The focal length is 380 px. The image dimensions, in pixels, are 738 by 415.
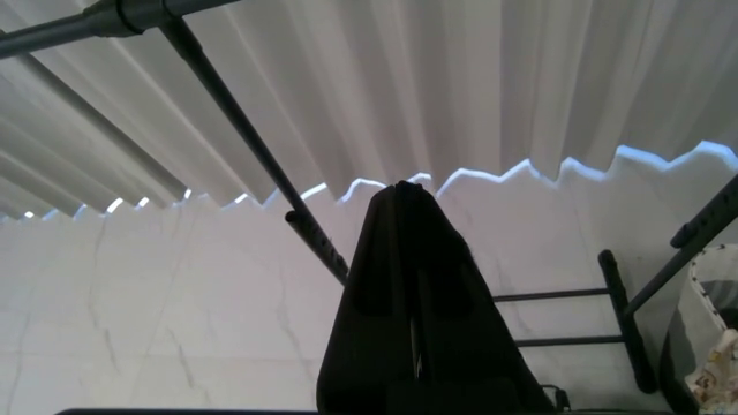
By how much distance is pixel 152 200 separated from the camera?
5.796ft

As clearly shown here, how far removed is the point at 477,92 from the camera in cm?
113.2

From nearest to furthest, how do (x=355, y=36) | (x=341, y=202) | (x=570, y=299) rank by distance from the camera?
(x=355, y=36) → (x=570, y=299) → (x=341, y=202)

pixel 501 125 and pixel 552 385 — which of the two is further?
pixel 501 125

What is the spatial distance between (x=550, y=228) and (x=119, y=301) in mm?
1746

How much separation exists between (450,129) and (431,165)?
15.3 cm

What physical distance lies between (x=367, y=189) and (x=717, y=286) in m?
1.084

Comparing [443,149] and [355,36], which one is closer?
[355,36]

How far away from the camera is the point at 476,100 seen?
116.1cm

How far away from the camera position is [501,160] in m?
1.351

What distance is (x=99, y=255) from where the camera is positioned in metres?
1.730

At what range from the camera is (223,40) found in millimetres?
1006

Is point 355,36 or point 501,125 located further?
point 501,125

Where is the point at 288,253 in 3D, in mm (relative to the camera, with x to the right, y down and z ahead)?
(-312, 173, 1489)

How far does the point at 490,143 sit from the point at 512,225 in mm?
300

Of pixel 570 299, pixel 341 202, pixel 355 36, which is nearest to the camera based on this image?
pixel 355 36

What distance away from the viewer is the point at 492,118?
1.193 metres

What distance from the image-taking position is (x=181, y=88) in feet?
3.833

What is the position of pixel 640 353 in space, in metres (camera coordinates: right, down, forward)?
(0.742, 0.391, 1.005)

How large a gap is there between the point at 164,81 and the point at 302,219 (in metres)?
0.805

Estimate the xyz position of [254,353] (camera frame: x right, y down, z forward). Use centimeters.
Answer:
(-40.0, 50.9, 131.5)

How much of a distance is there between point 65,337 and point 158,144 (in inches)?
36.76

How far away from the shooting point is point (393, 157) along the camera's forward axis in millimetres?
1386
